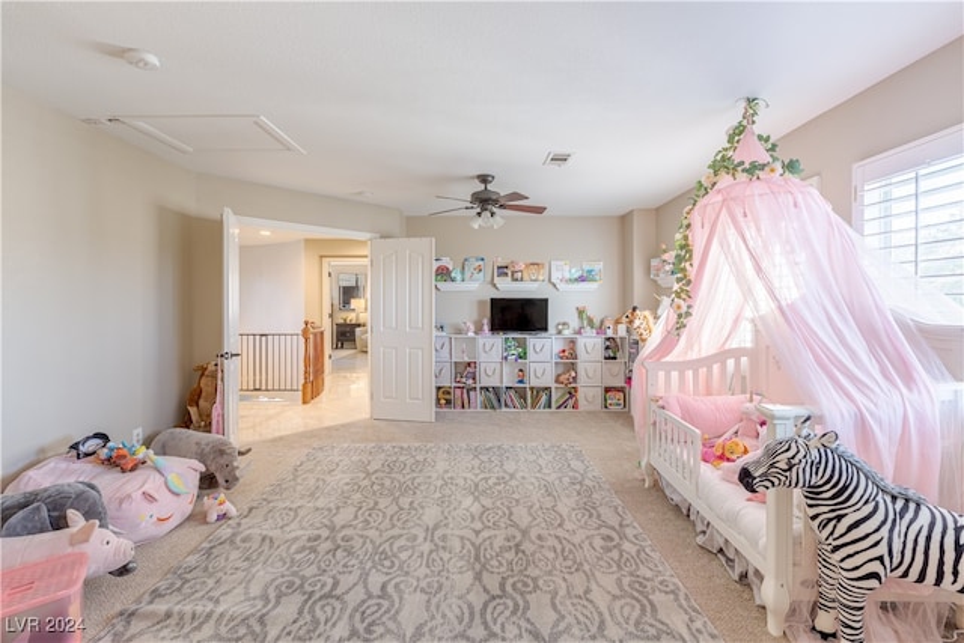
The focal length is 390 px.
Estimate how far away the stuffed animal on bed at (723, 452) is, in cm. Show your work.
Opposite edges: (702, 460), (748, 446)
True size ~ 28.9 cm
Size in pixels = sqrt((748 - 702)**2 + (460 - 446)**2) = 48 px
Distance = focal length * true size / size in pixels = 390 * 28.9 / 48 = 234.8 cm
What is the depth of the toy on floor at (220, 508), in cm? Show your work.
Opposite edges: (204, 516), (236, 508)
True size ~ 20.8 cm
Size in pixels = sqrt((236 - 204)**2 + (516 - 508)**2) = 33 px
Distance = focal length * true size / size in pixels = 390 * 20.8 / 33 = 245.8 cm
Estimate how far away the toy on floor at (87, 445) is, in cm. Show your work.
Opposite edges: (71, 452), (107, 434)
True size ~ 25.2 cm
Size in pixels = sqrt((107 - 71)**2 + (452 - 434)**2) = 40 px
Distance = focal length * true size / size in pixels = 390 * 25.2 / 40 = 245.7 cm
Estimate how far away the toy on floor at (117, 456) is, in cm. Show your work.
Opposite edges: (97, 452), (146, 462)
True size ~ 30.7 cm
Size in pixels = sqrt((146 - 97)**2 + (462 - 452)**2) = 50 px
Distance = focal length * true size / size in pixels = 390 * 30.7 / 50 = 239.5 cm
